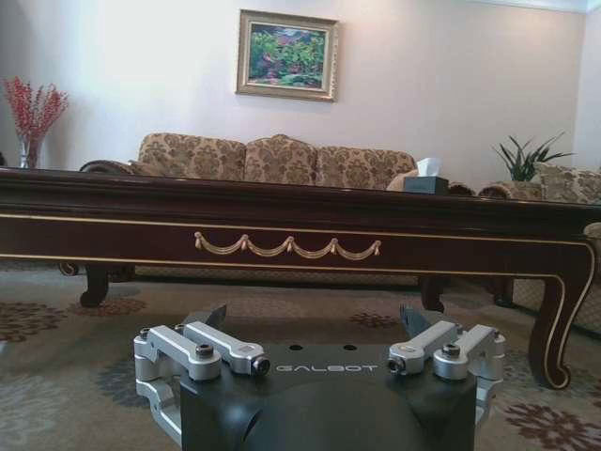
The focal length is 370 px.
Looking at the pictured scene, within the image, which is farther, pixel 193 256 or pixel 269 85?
pixel 269 85

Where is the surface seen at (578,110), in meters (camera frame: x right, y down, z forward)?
(2.458, -1.021, 3.170)

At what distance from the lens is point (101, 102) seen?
281.9 centimetres

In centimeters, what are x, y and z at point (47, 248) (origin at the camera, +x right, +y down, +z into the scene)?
(-56.8, 4.7, 83.3)

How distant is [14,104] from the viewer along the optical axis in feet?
8.349

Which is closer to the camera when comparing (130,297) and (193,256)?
(193,256)

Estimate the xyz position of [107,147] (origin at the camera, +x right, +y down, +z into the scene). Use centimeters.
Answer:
(-146.2, -61.9, 283.7)

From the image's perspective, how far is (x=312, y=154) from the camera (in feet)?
9.010

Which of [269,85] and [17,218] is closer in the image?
[17,218]

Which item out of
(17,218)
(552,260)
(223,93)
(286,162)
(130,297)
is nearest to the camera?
(17,218)

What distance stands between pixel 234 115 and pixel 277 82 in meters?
0.436

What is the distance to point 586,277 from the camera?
3.222 ft

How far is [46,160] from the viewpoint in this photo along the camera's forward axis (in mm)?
2794

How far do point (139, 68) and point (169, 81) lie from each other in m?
0.246

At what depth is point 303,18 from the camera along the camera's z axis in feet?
9.581

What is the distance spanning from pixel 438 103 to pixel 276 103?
134.6 centimetres

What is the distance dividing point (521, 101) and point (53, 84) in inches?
149.29

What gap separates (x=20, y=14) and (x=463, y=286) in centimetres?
372.4

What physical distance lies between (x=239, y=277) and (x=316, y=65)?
1.891 m

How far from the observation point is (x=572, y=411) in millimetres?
878

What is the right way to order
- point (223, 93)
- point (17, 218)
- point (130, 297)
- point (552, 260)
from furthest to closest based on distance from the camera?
1. point (223, 93)
2. point (130, 297)
3. point (552, 260)
4. point (17, 218)

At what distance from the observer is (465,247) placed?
939mm

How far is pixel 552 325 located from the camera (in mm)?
990
